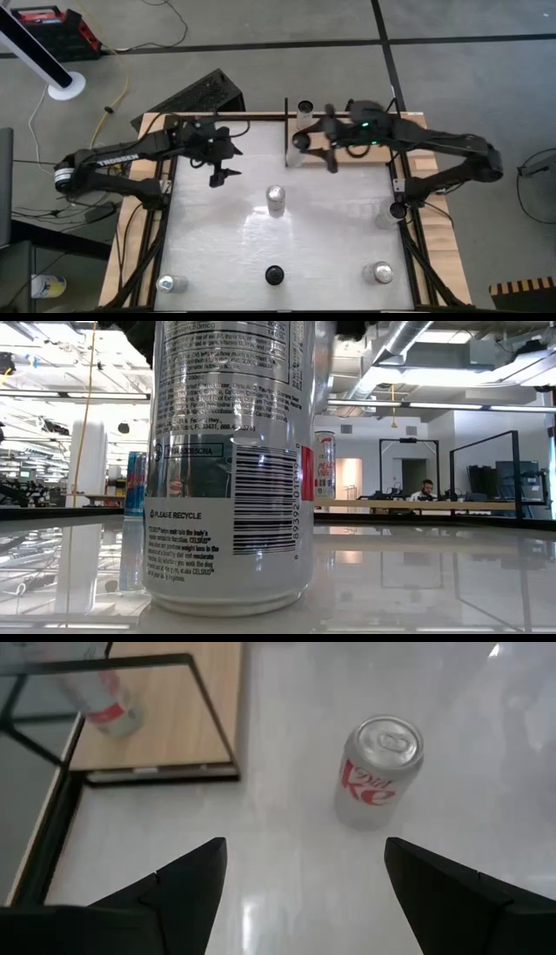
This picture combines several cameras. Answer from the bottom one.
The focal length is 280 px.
Does the end effector need a leftward or rightward shift to align with the Diet Coke can seen at (377, 773)? Answer: Right.
Would the Diet Coke can seen at (377, 773) remain out ahead of the end effector after it moves 10 inches forward? Answer: No.
